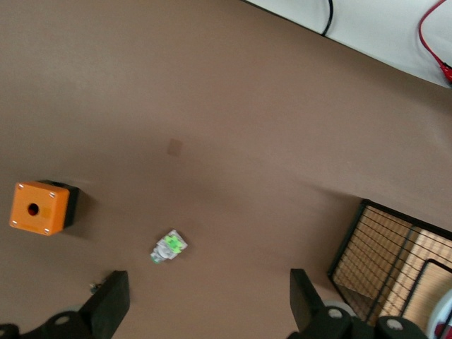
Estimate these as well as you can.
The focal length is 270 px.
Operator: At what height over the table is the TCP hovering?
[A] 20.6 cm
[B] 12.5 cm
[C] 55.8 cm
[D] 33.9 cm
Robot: D
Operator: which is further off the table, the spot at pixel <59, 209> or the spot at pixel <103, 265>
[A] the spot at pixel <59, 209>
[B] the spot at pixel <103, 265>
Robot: A
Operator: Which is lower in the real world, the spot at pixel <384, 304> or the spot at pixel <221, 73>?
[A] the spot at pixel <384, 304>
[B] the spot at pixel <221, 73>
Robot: B
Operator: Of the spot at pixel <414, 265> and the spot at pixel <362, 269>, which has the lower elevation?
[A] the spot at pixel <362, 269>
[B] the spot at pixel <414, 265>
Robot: A
